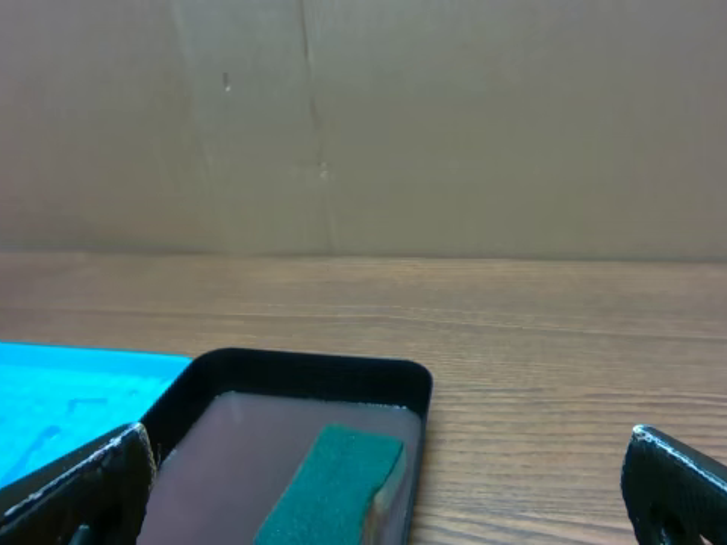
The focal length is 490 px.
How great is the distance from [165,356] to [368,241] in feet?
0.978

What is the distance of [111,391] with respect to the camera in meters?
0.423

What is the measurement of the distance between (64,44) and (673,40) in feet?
2.252

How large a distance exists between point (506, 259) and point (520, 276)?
0.051m

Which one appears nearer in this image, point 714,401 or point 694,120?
point 714,401

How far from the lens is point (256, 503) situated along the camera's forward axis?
308mm

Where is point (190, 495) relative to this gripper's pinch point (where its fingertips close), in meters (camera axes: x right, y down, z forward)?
(-0.114, 0.108, 0.222)

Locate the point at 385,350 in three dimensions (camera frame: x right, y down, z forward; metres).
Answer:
(0.021, 0.072, 0.455)

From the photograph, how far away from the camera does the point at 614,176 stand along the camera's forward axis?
544 mm

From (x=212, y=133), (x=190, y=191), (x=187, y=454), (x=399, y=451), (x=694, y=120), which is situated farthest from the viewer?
(x=190, y=191)

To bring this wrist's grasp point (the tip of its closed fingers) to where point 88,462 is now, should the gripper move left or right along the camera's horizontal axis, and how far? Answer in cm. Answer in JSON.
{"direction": "left", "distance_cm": 4.7}

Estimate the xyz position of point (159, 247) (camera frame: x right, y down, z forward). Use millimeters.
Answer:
(-293, -36, 721)

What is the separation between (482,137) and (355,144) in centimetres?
15.0

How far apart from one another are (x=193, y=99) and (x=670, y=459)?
63.0cm

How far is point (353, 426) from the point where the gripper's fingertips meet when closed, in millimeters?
280

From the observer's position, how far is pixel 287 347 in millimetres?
473

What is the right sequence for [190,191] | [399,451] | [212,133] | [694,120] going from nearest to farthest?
[399,451] → [694,120] → [212,133] → [190,191]

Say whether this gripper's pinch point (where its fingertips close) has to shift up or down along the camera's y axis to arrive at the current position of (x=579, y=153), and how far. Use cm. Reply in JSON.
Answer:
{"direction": "up", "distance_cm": 16.8}

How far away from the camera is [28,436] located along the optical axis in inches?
14.92

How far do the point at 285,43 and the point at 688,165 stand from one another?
1.534 ft

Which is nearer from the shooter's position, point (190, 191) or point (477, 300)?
point (477, 300)

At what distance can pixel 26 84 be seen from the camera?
2.108ft

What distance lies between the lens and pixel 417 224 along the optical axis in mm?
622

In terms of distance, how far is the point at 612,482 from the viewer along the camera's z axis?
0.302 m

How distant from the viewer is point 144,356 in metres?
0.444

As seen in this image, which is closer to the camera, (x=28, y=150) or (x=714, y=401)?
(x=714, y=401)

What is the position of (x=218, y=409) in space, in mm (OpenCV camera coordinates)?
(-113, 108, 391)
